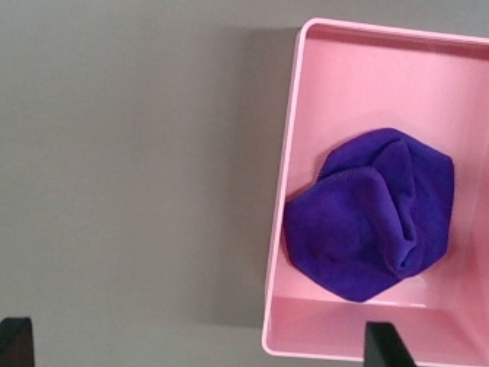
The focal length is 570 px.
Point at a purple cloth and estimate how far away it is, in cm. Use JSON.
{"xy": [366, 227], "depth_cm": 58.6}
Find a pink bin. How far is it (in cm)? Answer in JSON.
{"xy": [479, 98], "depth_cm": 59.4}
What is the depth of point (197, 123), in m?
0.592
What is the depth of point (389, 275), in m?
0.607
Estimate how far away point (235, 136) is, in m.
0.597
